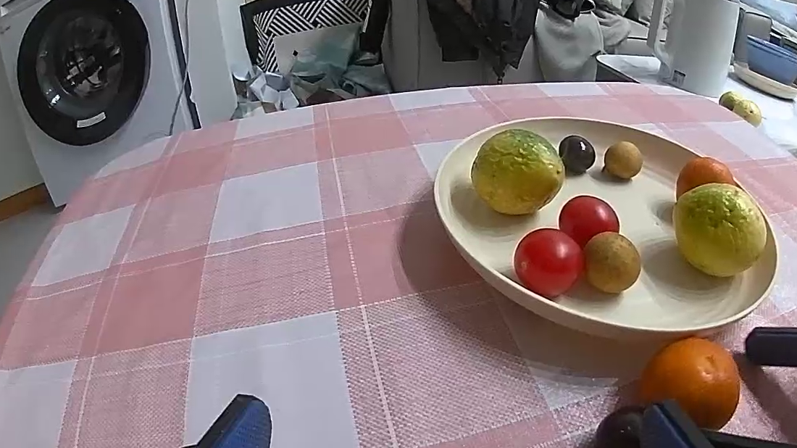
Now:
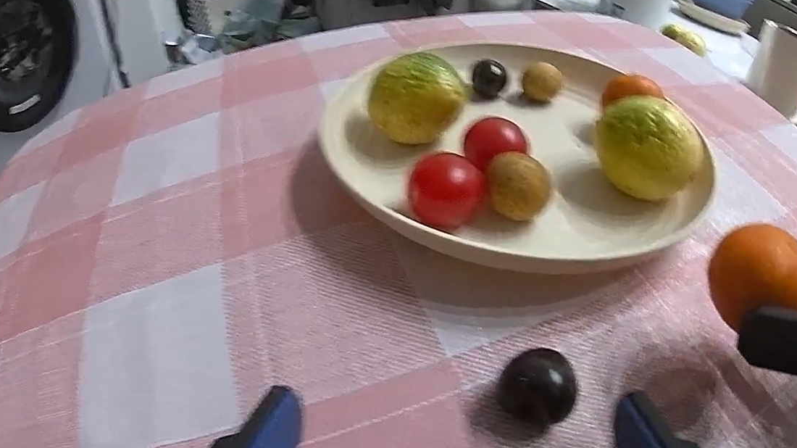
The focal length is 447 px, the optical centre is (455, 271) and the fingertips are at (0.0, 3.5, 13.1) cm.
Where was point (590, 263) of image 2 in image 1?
[670, 334]
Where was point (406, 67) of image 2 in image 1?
[512, 144]
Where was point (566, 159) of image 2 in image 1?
[647, 235]
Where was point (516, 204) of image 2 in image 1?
[610, 278]
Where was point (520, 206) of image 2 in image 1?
[613, 280]
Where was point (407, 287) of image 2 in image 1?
[514, 347]
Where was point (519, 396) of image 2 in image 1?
[612, 447]
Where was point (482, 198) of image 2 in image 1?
[581, 272]
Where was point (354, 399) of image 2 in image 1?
[467, 444]
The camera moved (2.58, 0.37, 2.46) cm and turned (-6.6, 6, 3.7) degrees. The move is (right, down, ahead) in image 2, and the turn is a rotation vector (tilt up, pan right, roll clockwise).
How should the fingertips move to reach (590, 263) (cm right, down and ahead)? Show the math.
Same point in image 1: (670, 334)
Lens distortion: too large to triangulate
Estimated depth ≈ 15.6 cm
Right of the camera ≈ 4.9 cm
Down from the camera ≈ -0.3 cm
From the fingertips = (right, down, depth) - fingertips = (4.9, -0.3, 15.6) - (0.0, 3.5, 13.1) = (4.9, -3.8, 2.5) cm
Is that point where the fingertips would close? no
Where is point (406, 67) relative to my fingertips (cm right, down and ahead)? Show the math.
Same point in image 1: (512, 144)
Lens distortion: too large to triangulate
Estimated depth ≈ 20.2 cm
Right of the camera ≈ -2.4 cm
Down from the camera ≈ -10.0 cm
From the fingertips = (right, down, depth) - fingertips = (-2.4, -10.0, 20.2) - (0.0, 3.5, 13.1) = (-2.4, -13.5, 7.1) cm
Is that point where the fingertips would close? no
